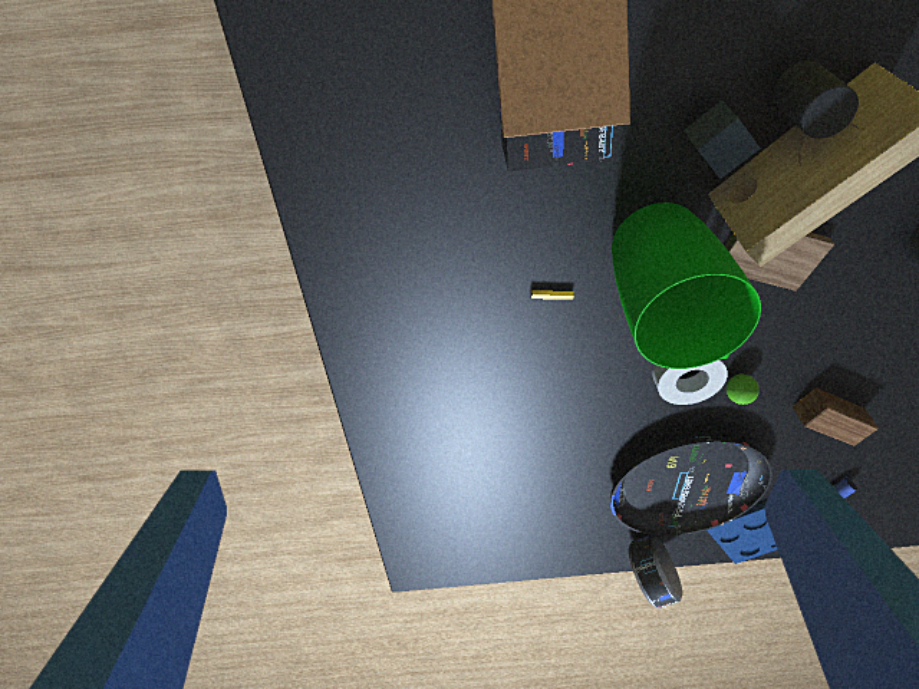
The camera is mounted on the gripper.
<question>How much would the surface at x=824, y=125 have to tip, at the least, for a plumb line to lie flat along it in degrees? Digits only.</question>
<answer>90</answer>
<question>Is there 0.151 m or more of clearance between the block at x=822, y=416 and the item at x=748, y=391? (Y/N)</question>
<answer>N</answer>
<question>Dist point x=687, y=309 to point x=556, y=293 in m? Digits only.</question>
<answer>0.108</answer>
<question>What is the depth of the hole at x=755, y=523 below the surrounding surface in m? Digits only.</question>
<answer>0.003</answer>
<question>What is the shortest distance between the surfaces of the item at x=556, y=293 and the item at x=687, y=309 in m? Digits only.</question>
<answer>0.042</answer>
